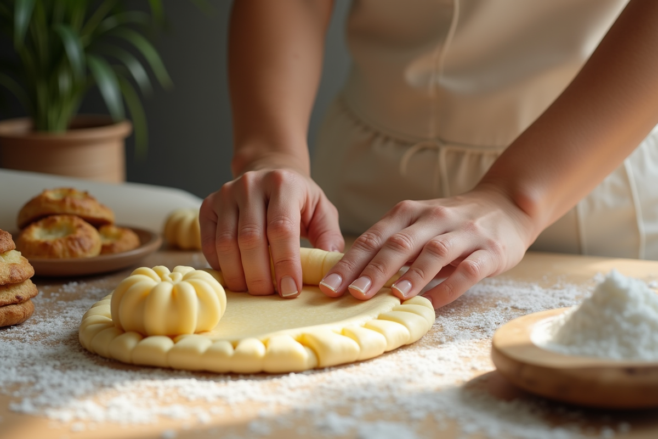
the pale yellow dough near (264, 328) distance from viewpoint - 28.1 inches
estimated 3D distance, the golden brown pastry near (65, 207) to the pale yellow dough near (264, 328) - 11.3 inches
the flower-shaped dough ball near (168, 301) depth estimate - 27.2 inches
